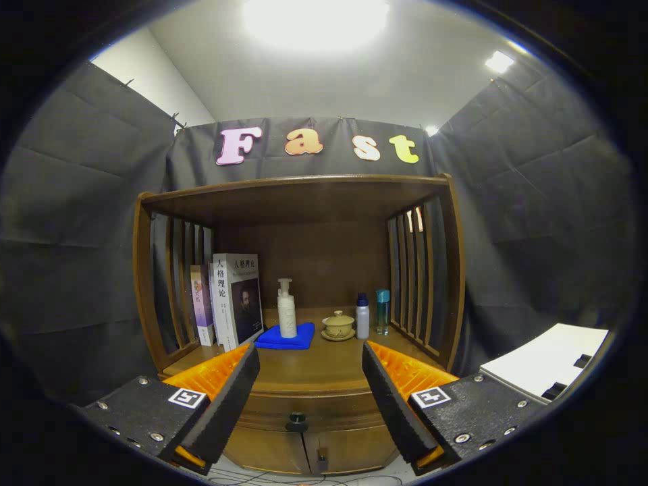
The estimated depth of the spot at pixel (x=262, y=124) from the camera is 124.2 cm.
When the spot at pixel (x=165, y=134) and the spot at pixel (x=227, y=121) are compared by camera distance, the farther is the spot at pixel (x=227, y=121).
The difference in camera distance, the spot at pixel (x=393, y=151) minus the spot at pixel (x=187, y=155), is 27.0 cm.
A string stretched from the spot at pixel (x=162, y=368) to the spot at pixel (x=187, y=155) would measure 129.7 cm.
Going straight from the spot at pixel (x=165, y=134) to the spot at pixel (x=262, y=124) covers 66.7 cm.
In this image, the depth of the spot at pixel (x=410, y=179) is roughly 32.3 cm.
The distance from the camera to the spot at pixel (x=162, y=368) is 26.6 cm.
